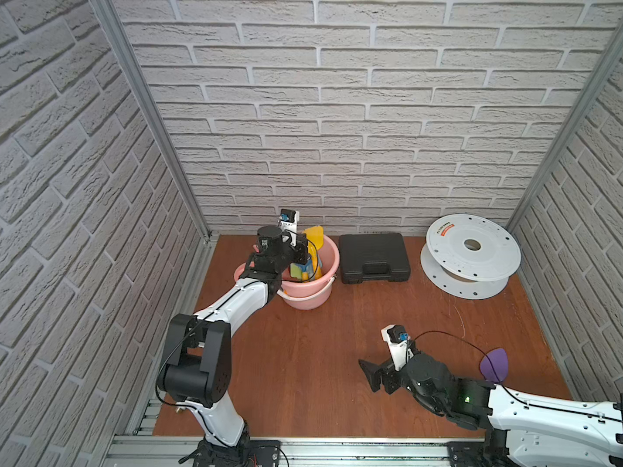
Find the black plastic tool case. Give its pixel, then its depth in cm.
(378, 255), 110.2 cm
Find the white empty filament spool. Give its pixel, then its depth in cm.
(472, 257), 103.8 cm
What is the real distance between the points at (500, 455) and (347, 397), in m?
0.373
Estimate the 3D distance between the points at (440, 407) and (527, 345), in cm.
49.7
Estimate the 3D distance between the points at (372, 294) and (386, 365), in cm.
39.7
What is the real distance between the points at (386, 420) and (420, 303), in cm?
38.1
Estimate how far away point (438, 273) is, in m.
1.107
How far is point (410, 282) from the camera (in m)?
1.089
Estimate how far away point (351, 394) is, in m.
0.854
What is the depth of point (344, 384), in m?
0.870
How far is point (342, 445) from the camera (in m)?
0.784
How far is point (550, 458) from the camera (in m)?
0.568
